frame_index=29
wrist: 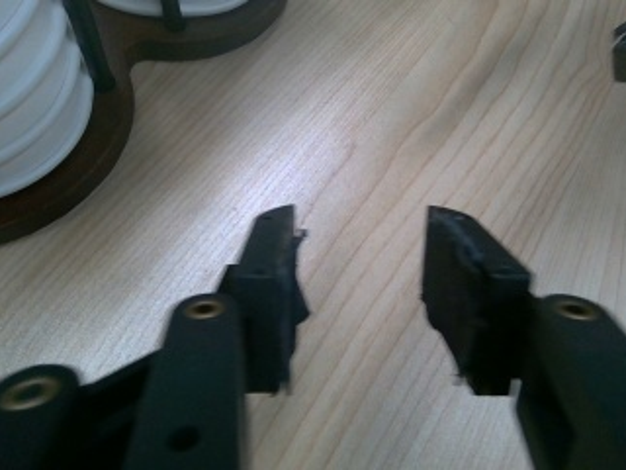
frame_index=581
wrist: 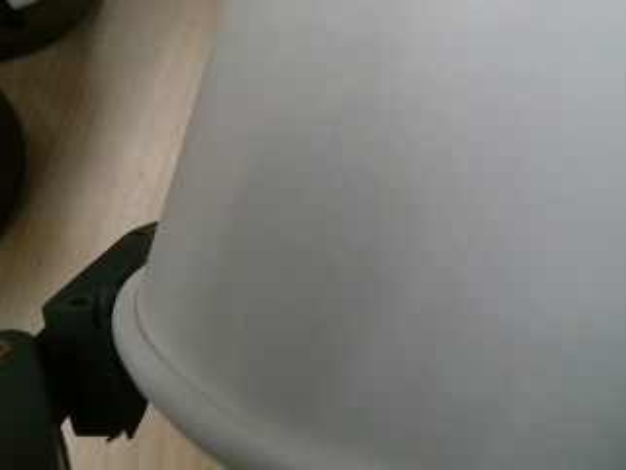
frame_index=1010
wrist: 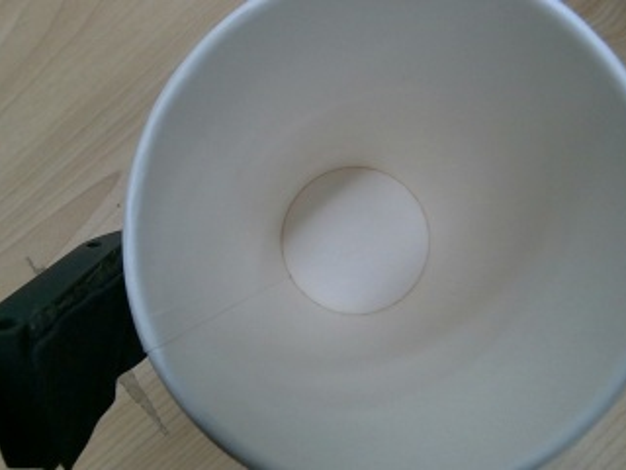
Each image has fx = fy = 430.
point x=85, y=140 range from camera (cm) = 18
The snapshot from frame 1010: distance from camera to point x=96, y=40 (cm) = 18
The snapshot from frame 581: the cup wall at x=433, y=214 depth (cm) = 5
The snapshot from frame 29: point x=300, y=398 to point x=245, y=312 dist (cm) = 7
